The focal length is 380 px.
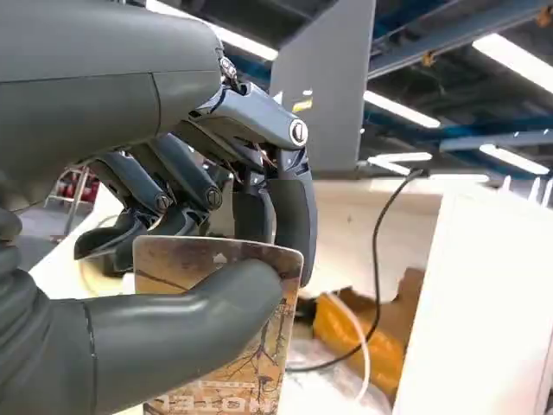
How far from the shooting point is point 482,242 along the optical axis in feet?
1.243

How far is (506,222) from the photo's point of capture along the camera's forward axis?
38.8 centimetres

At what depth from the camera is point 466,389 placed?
0.383 meters

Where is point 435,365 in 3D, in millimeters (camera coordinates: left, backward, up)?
(-155, -367, -155)

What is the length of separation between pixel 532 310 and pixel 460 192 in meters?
0.172

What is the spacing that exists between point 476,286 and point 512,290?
5.2 cm

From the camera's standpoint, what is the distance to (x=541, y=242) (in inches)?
16.05

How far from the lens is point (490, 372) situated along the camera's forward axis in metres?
0.394

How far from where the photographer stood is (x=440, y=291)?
36.5 cm

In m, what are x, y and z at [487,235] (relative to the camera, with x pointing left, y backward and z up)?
(-0.213, -0.381, -0.029)

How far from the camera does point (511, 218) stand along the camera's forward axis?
39.0 centimetres

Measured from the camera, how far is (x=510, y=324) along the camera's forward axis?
1.314 feet

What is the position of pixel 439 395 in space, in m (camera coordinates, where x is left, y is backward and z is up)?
(-0.161, -0.370, -0.186)

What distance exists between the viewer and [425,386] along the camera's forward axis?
364 millimetres
